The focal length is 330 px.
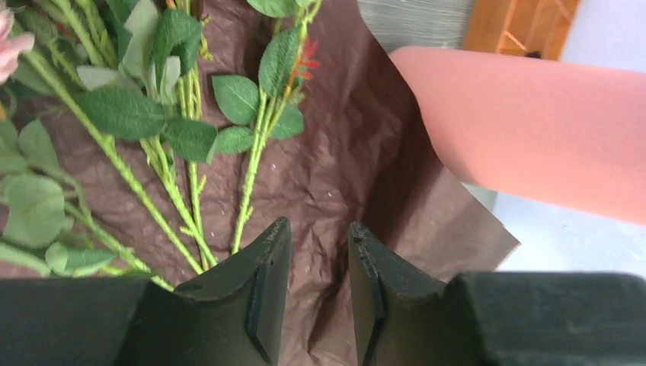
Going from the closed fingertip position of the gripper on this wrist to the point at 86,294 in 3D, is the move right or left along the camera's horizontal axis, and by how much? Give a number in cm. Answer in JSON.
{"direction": "left", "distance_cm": 2.1}

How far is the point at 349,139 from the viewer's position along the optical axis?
0.32 meters

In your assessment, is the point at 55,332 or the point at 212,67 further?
the point at 212,67

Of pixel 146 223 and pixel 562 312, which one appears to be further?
pixel 146 223

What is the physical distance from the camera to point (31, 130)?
0.16 meters

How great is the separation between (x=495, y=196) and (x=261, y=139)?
25.74 inches

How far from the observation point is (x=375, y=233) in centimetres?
32.2

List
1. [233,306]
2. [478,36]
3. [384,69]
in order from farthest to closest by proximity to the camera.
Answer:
[478,36], [384,69], [233,306]

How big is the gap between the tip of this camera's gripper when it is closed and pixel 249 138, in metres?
0.12

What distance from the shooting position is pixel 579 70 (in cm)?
22.9

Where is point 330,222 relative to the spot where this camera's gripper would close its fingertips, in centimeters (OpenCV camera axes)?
(1.0, 2.0, 18.5)

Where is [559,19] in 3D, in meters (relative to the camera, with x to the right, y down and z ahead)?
(0.396, -0.277, 0.543)

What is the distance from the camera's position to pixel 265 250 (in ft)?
0.33

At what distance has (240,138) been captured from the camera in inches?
9.64

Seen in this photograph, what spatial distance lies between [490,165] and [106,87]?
10.22 inches

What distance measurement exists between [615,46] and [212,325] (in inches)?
30.01

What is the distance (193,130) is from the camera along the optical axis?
17.3 centimetres

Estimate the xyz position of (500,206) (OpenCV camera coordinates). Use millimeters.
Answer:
(411, 49, 759)

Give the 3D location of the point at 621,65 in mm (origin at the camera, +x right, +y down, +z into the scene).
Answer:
(507, -204, 553)

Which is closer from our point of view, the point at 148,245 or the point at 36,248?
the point at 36,248

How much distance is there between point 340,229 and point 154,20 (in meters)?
0.25

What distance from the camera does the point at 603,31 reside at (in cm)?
55.8

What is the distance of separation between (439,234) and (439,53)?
6.47 inches

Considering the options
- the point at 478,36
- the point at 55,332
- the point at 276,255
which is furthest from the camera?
the point at 478,36

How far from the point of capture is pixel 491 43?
0.41 meters

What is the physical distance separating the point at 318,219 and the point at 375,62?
0.523ft

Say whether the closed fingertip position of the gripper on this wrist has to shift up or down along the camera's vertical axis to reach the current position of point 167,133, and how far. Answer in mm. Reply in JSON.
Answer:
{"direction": "up", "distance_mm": 47}
